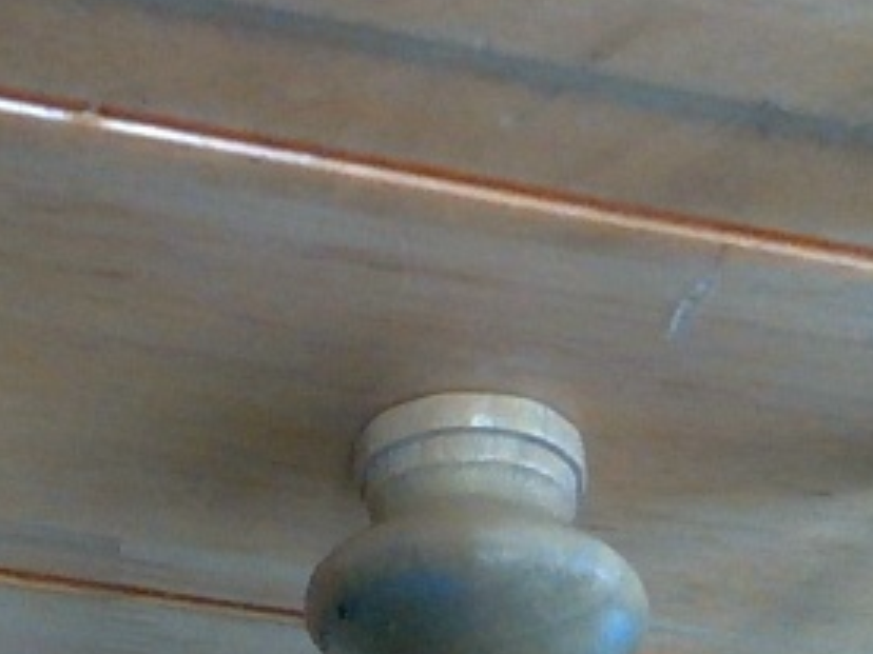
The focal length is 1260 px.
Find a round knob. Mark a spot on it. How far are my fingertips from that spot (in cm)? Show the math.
Where the fingertips would meet: pixel (399, 474), depth ≈ 10.0 cm
Round knob: pixel (479, 567), depth ≈ 8.6 cm
Forward = object depth − fingertip depth = 8.6 − 10.0 = -1.4 cm
Right of the fingertips ≈ 0.4 cm
Down from the fingertips ≈ 0.3 cm
Straight-line distance = √(forward² + right² + down²) = √((-1.4)² + 0.4² + 0.3²) = 1.5 cm
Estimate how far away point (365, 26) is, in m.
0.071
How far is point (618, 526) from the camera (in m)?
0.113
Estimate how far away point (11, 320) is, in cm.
9.4
